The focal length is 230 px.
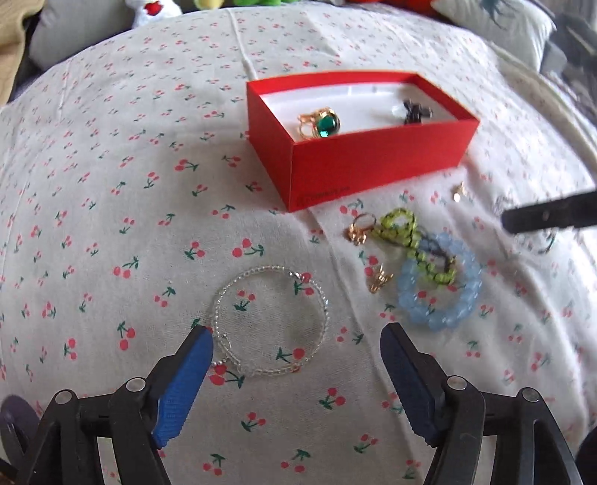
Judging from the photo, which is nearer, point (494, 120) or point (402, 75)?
point (402, 75)

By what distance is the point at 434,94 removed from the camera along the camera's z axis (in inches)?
8.46

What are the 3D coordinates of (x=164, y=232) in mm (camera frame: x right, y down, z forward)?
(-89, -12, 165)

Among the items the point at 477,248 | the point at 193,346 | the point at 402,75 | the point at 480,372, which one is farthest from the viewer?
the point at 402,75

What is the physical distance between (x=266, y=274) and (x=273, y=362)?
0.05m

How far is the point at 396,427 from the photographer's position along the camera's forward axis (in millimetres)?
113

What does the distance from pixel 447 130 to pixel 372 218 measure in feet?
0.32

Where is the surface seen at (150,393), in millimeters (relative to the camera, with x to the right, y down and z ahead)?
(-46, 44, 68)

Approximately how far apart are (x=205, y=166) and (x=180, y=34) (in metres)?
0.33

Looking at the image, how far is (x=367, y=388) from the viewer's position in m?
0.13

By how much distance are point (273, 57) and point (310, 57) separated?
0.170 feet

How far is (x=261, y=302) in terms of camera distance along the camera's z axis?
0.15 meters

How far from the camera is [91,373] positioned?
0.386ft

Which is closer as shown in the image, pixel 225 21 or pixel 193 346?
pixel 193 346

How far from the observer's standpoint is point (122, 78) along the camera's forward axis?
0.28 meters

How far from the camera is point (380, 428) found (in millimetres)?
114

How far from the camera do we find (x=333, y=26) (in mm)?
359
